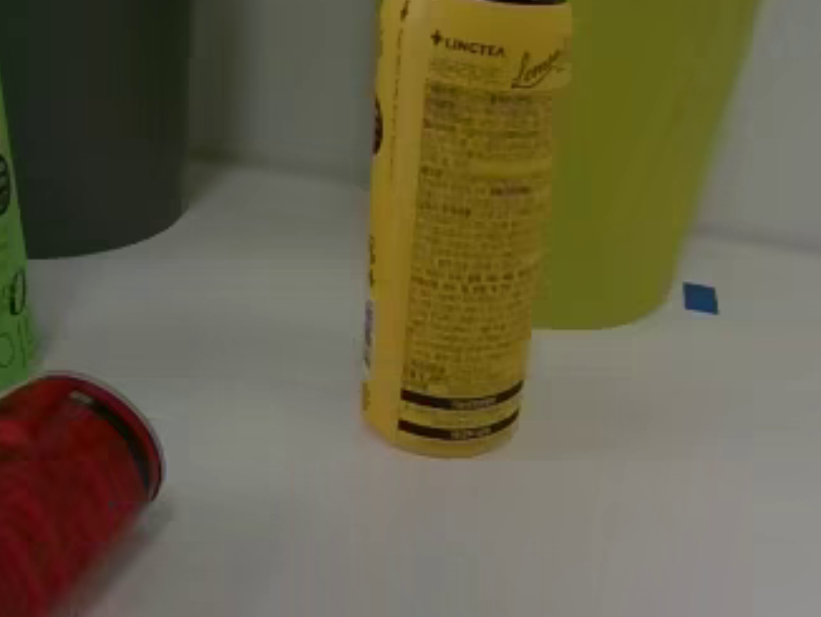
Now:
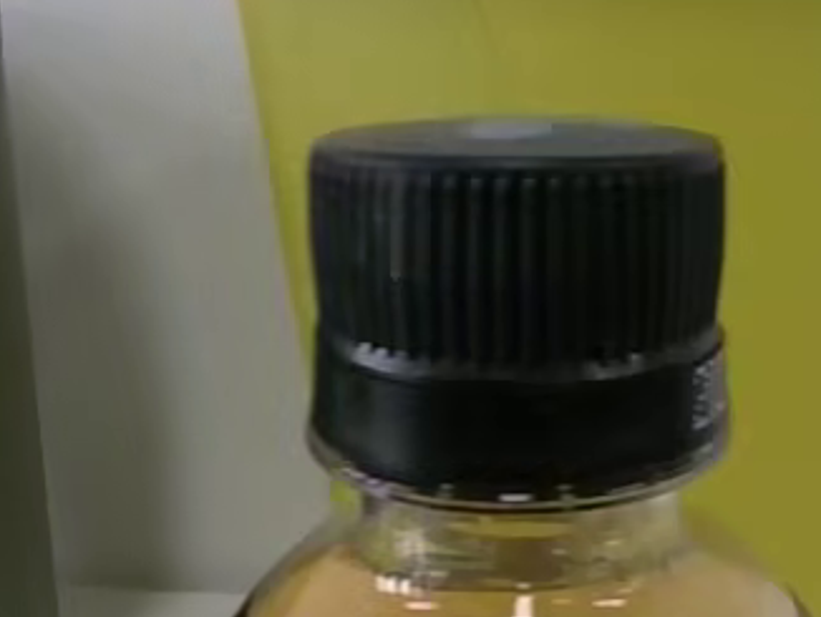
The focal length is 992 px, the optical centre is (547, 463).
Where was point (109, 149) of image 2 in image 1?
out of view
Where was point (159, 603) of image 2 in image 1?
[231, 170]
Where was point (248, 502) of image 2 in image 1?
[295, 108]
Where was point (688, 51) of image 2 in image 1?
out of view
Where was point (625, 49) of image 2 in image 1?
out of view
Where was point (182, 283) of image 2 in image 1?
out of view
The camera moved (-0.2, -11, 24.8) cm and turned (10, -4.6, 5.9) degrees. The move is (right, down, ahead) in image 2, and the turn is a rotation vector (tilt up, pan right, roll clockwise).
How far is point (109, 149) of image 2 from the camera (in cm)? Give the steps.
In image 1: out of view, so can't triangulate
Depth by eye ≈ 33.2 cm
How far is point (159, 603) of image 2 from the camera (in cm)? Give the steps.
In image 1: (231, 170)
Lens distortion: small
Corrected for the turn = (231, 170) rotated by (-10, 4.6, -5.9) degrees = (307, 383)
Disparity in y = 383 − 603 = -220 px
Pixels from centre = 383 − 463 = -80 px
Depth = (focal length × move down − pixels from centre × move ahead) ÷ disparity = (992 × (-11) − (-80) × 24.8) ÷ (-220) = (-10912 − (-1984)) ÷ (-220) = -8928 ÷ (-220) = 40.6 cm
